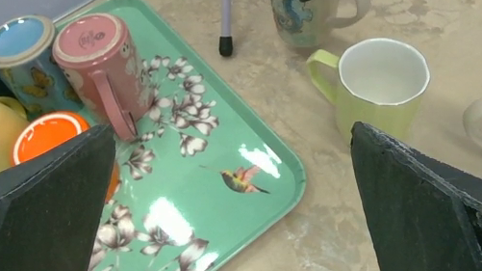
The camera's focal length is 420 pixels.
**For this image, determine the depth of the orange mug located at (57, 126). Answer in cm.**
42.7 centimeters.

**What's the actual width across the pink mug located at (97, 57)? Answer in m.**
Around 0.082 meters across.

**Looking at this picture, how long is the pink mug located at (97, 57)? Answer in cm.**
That's around 13.7 centimeters.

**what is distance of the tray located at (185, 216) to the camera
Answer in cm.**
43.8 centimeters.

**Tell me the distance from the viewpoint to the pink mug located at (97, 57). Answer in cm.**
That's 43.8 centimeters.

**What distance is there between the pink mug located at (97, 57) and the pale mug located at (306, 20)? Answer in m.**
Straight line: 0.231 meters.

